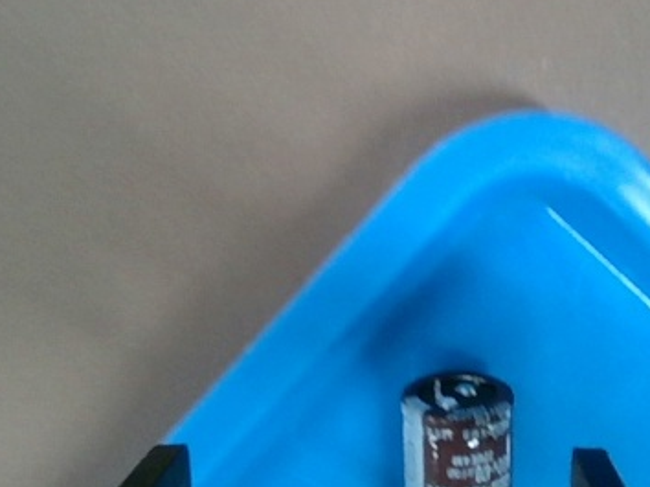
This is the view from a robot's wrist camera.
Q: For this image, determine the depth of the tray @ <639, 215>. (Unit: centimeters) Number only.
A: 15.5
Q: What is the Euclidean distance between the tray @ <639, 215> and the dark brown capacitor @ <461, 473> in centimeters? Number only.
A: 7.7
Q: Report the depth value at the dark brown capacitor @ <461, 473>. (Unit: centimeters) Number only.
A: 17.6
